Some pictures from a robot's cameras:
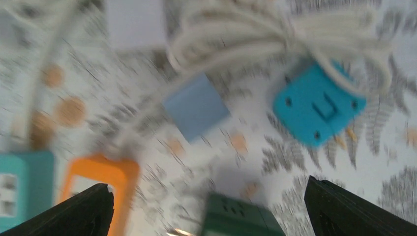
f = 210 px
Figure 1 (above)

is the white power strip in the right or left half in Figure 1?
left
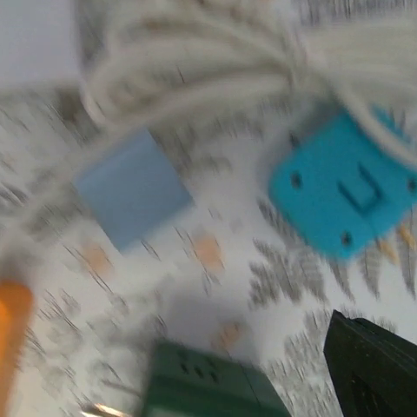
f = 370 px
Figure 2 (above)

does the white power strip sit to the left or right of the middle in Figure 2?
left
